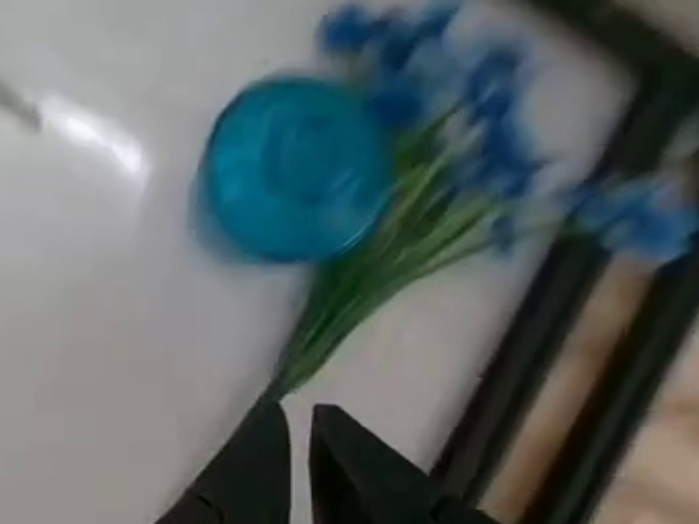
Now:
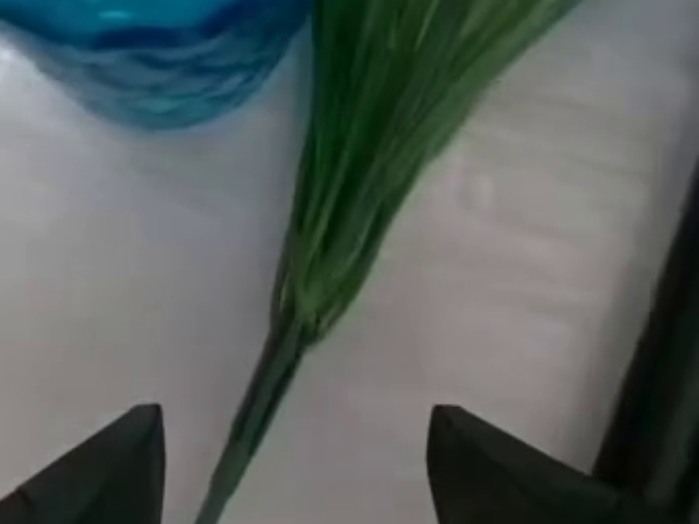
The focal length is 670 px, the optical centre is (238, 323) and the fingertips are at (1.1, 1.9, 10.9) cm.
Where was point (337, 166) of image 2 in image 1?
[314, 310]
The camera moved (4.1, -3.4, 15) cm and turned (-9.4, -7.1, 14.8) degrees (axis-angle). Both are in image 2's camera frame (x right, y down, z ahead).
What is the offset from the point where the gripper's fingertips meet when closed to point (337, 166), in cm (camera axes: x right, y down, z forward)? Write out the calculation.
In image 1: (314, 310)
Lens distortion: small
Without the rotation = (314, 310) rotated by (9.4, 7.1, -14.8) degrees = (381, 167)
Shift in x = 381 - 337 = 44 px
Pixels from centre = 381 - 238 = 143 px
Depth = (focal length * move right - pixels from centre * move ahead) / shift = (670 * 4.1 - 143 * 15) / 44 = (2747 - 2145) / 44 = 602 / 44 = 13.7 cm
Right of the camera = (x - centre x) * depth / focal length = (337 - 238) * 13.7 / 670 = 2.0 cm
Down from the camera = (y - centre y) * depth / focal length = (166 - 323) * 13.7 / 670 = -3.2 cm
Offset = (right, down, depth) - fingertips = (2.0, -3.2, 13.7) - (1.1, 1.9, 10.9) = (0.9, -5.1, 2.8) cm
Between the fingers? no
